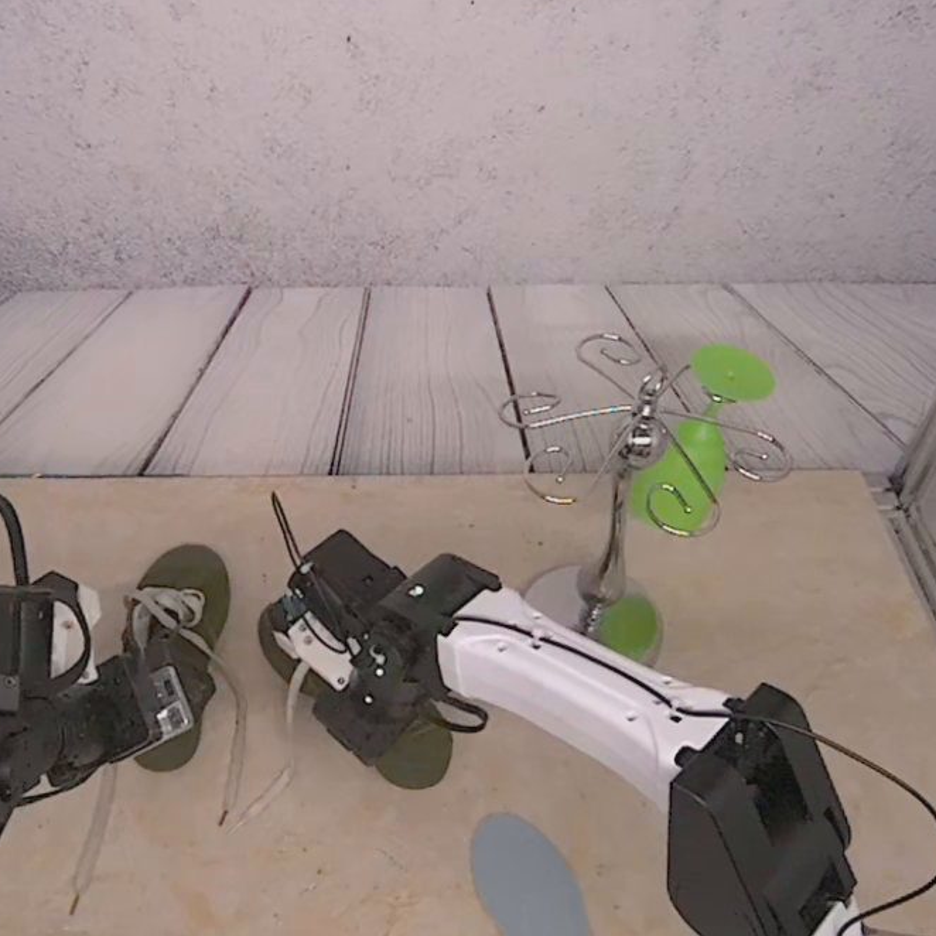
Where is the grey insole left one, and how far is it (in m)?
(536, 899), 0.922 m
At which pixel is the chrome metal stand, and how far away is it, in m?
(627, 419), 0.883 m
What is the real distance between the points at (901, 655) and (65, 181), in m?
0.942
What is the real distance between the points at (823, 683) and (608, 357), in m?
0.400
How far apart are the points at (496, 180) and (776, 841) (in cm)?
66.2
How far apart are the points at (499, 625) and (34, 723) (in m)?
0.301
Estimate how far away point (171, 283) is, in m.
1.080
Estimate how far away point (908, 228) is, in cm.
103.1
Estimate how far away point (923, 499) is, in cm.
126.0
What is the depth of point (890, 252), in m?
1.051
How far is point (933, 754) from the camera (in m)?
1.007
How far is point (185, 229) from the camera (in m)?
1.037
